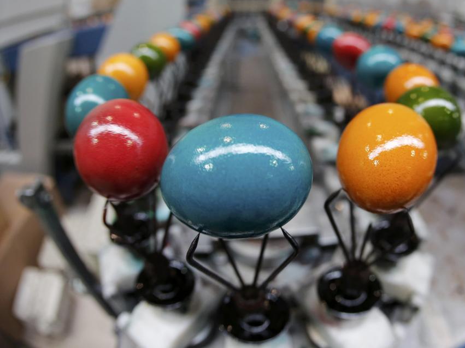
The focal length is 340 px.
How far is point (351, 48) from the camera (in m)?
0.314
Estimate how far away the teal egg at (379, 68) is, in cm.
25.7
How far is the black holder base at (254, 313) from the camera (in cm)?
17.9
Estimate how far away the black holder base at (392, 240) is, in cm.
21.7
